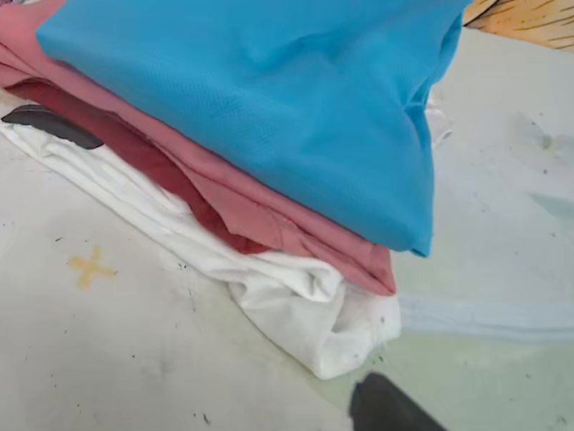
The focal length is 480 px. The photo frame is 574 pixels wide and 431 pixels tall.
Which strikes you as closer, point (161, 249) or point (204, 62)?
point (204, 62)

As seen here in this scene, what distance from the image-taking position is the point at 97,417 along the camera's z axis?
190 mm

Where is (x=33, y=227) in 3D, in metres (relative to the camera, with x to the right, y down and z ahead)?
(-0.128, 0.008, 0.225)

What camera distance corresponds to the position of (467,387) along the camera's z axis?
0.841 ft

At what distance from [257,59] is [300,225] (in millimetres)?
74

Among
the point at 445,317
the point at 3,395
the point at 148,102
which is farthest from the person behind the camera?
the point at 445,317

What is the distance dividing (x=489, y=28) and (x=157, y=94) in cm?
40.0

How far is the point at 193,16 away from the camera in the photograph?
0.221 metres

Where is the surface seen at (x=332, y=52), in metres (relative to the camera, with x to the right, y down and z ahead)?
(0.021, -0.078, 0.255)

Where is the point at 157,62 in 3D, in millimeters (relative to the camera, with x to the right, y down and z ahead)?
(-56, -63, 203)

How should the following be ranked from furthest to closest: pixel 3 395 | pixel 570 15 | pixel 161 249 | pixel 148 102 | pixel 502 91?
pixel 570 15 → pixel 502 91 → pixel 161 249 → pixel 148 102 → pixel 3 395

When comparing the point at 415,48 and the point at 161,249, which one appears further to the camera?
the point at 415,48

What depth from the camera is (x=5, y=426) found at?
175mm

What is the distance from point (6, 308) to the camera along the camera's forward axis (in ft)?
0.651

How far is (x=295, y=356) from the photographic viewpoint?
22.9 centimetres

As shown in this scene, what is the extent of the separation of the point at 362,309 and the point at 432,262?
6.8 cm

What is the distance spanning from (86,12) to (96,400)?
16.1 centimetres

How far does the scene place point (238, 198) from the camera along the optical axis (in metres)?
0.229

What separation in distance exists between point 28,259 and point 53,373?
0.054 metres

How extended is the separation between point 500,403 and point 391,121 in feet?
0.391

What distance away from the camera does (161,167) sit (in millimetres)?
234

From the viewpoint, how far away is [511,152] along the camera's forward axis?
1.230 feet

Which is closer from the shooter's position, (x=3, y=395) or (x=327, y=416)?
(x=3, y=395)
